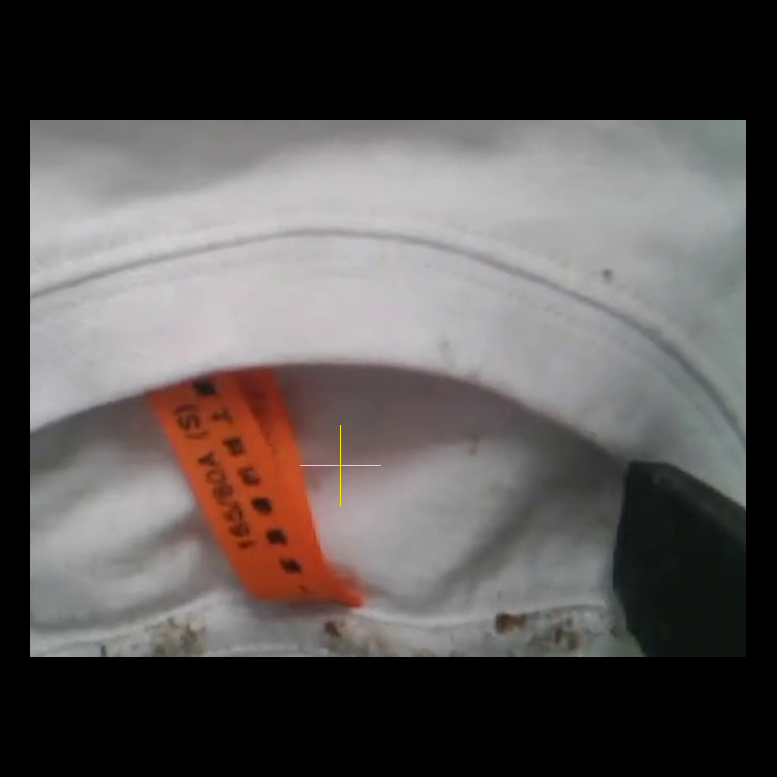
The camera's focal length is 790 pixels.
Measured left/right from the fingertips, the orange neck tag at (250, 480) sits 1 cm left.
